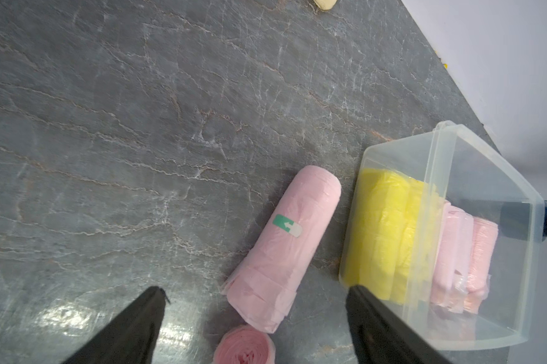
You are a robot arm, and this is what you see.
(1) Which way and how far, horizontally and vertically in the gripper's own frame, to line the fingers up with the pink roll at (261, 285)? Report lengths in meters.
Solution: In the end effector's frame, pointing the fingers straight at the pink roll at (261, 285) calls for a shift of 0.008 m right and 0.059 m down.
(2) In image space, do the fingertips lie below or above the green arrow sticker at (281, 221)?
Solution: The fingertips appear below the green arrow sticker at (281, 221) in the image.
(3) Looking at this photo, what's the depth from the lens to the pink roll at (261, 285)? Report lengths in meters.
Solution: The distance between the lens and the pink roll at (261, 285) is 0.168 m.
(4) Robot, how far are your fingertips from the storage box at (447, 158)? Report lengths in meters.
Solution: The storage box at (447, 158) is located 0.211 m from the end effector's fingertips.
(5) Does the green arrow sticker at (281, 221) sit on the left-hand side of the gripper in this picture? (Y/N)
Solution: N.
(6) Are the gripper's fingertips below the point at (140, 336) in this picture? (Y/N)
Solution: N.
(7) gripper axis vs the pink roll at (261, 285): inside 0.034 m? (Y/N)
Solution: N.
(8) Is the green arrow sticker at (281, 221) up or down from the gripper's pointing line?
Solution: In the gripper's own frame, the vertical direction toward the green arrow sticker at (281, 221) is down.
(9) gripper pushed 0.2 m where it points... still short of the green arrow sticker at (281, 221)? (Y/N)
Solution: N.
